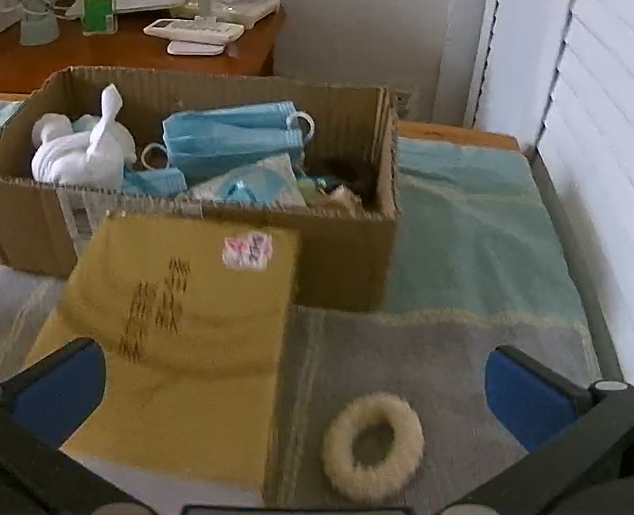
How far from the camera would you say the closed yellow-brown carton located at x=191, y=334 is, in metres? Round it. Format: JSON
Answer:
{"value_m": 0.21}
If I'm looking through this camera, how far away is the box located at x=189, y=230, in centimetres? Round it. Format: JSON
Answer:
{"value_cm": 26}
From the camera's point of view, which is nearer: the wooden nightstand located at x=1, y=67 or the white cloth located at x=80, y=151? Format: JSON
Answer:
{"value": "white cloth"}
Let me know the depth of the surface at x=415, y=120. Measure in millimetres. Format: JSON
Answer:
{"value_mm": 1050}
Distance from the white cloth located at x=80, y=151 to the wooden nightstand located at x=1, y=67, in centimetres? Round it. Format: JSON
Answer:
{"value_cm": 53}
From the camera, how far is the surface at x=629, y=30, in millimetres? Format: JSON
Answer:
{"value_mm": 310}
